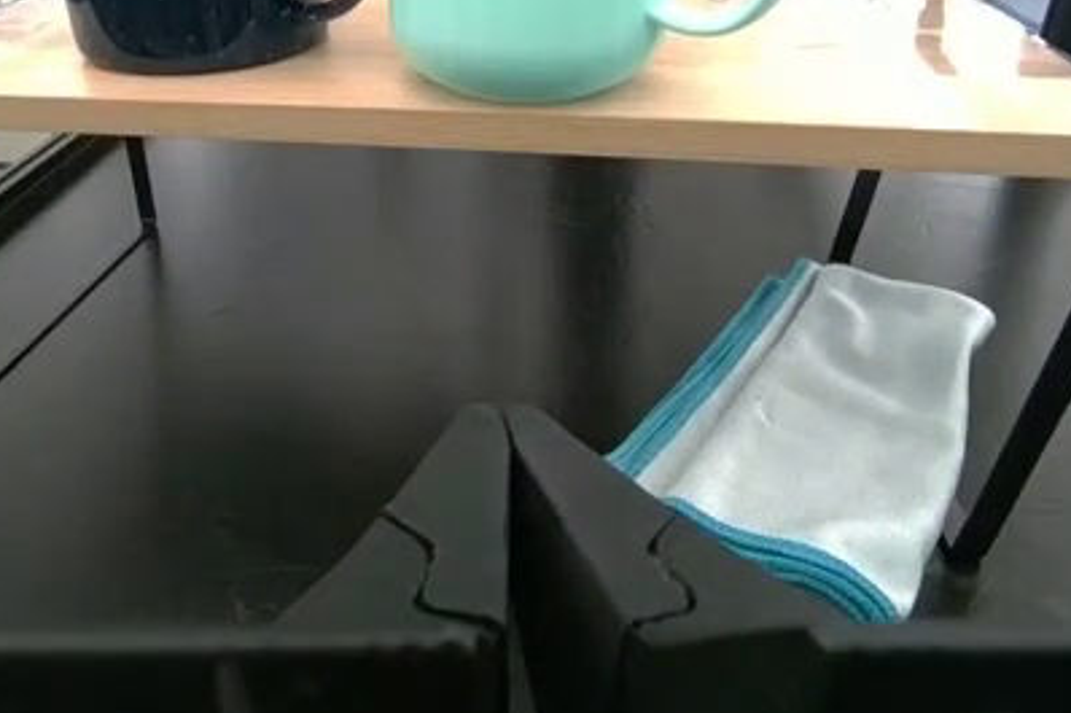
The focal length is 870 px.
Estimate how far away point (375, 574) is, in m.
0.064
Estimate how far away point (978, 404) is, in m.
0.347
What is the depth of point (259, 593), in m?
0.284
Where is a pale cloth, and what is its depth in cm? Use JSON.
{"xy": [822, 429], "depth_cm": 31.8}
